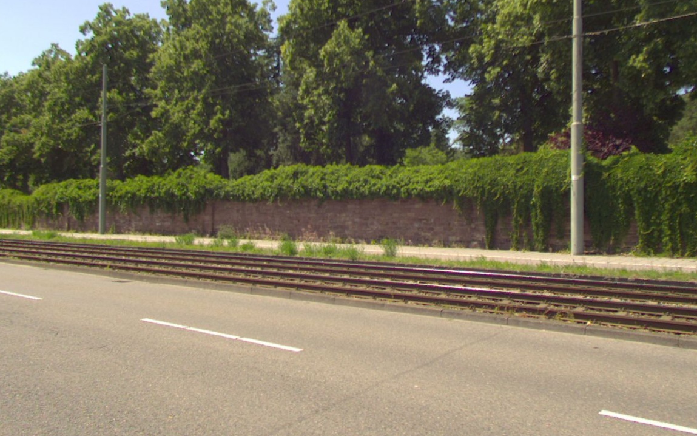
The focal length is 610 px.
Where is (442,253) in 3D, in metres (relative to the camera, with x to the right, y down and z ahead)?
(3.16, 1.15, 20.66)

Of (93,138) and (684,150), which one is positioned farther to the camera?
(93,138)

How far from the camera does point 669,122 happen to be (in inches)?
903

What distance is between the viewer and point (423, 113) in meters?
26.4

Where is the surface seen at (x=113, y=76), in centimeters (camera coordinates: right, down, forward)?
(-1622, -945, 4084)

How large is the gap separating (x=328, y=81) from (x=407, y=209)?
731cm

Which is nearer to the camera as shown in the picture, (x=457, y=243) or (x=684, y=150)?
(x=684, y=150)

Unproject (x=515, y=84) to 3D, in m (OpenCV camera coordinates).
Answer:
(6.94, -5.44, 25.37)

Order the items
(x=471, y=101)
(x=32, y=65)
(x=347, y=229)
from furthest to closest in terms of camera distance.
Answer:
(x=32, y=65), (x=471, y=101), (x=347, y=229)

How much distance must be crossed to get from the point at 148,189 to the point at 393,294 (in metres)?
24.4

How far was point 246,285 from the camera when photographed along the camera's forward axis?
13.2 m

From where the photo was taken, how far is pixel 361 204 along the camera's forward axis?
2481 cm

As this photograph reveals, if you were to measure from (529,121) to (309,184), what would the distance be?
1158 centimetres

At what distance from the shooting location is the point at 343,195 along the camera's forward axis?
2479 cm

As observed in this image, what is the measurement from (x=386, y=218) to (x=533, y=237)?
593 centimetres

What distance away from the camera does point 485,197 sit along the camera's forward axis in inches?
828

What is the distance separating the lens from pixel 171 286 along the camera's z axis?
12.7 meters

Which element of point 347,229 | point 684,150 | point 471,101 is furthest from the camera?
point 471,101

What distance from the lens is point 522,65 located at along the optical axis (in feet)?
83.2

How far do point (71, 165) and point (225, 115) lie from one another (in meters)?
23.2

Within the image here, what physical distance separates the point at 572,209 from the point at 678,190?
114 inches

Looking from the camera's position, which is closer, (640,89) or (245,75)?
(640,89)

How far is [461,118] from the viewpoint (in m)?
33.0
